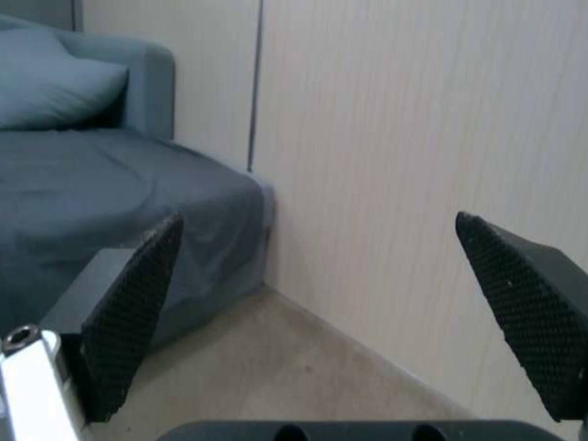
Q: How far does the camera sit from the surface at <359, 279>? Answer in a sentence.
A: The estimated depth of the surface at <359, 279> from the camera is 884 millimetres.
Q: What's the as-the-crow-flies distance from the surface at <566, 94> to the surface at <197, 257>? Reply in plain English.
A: Straight-line distance, the surface at <566, 94> to the surface at <197, 257>: 795 millimetres.
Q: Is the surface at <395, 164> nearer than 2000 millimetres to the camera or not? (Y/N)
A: Y
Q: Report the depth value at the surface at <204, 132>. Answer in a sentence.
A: The surface at <204, 132> appears at a camera distance of 1189 millimetres.
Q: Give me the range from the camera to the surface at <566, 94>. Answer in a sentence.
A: From the look of it, the surface at <566, 94> is 565 millimetres from the camera.
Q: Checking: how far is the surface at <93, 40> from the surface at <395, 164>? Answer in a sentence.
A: The actual distance between the surface at <93, 40> and the surface at <395, 164> is close to 1357 millimetres.
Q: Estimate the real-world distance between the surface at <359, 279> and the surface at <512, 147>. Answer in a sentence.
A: Between the surface at <359, 279> and the surface at <512, 147>, the distance is 435 millimetres.
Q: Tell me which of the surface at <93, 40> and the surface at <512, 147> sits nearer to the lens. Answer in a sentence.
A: Measured from the camera, the closer of the surface at <93, 40> and the surface at <512, 147> is the surface at <512, 147>.
